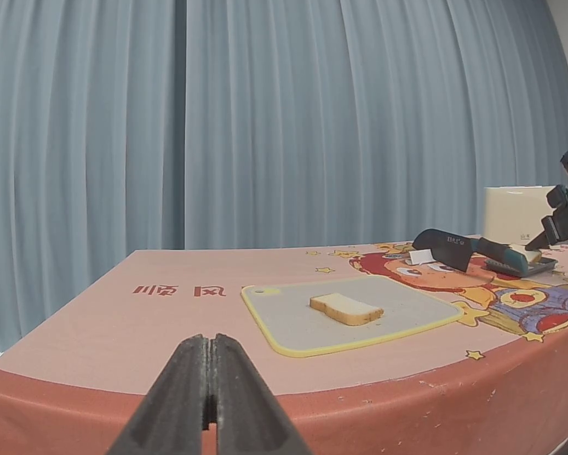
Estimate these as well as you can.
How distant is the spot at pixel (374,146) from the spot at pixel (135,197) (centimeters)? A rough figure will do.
Roughly 115 centimeters.
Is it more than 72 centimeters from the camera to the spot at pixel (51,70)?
yes
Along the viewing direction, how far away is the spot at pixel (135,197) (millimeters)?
I'd say 1099 millimeters.
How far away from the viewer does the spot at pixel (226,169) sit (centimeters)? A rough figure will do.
About 119 centimeters.
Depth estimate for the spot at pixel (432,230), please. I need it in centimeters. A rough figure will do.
It's about 61 centimeters away.
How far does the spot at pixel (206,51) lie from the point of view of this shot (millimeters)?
About 1097 millimeters from the camera.
